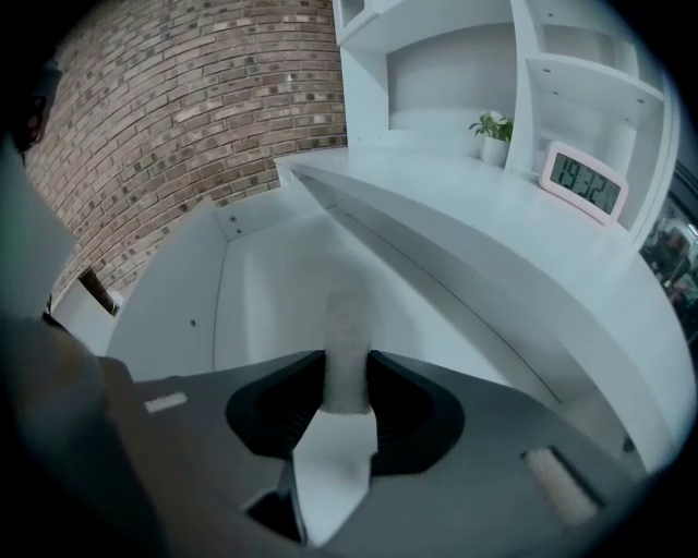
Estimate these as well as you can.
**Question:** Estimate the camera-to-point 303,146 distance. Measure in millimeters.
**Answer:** It's 718 mm away.

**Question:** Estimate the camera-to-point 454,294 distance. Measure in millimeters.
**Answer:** It's 187 mm away.

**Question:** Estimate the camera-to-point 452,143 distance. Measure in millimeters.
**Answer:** It's 495 mm away.

